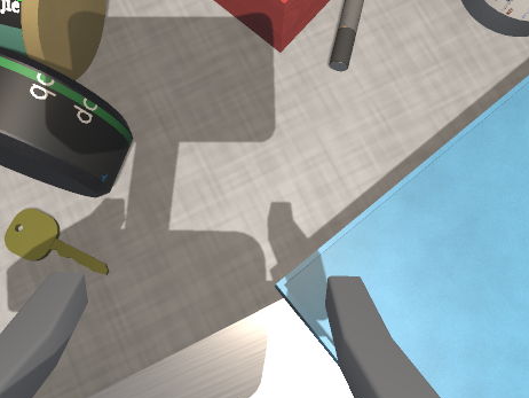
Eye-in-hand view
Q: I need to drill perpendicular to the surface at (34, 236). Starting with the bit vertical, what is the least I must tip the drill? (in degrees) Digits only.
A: 0
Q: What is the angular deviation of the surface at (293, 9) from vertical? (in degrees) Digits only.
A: 0
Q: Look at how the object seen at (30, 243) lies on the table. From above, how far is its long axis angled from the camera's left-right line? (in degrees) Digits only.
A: 26
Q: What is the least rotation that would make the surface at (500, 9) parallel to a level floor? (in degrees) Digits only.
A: 89
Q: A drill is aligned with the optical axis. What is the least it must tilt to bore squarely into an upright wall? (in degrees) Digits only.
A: 77
